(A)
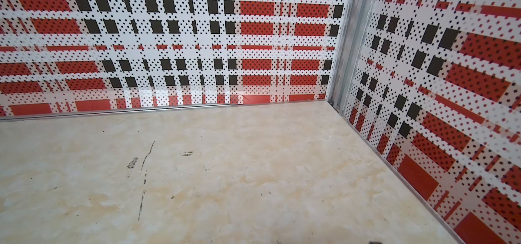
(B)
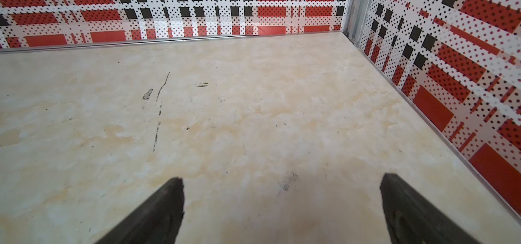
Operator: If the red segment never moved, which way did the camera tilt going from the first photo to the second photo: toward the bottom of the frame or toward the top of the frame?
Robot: Toward the bottom of the frame.
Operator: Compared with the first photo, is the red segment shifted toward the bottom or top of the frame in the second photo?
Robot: Top.
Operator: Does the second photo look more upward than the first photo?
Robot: No.
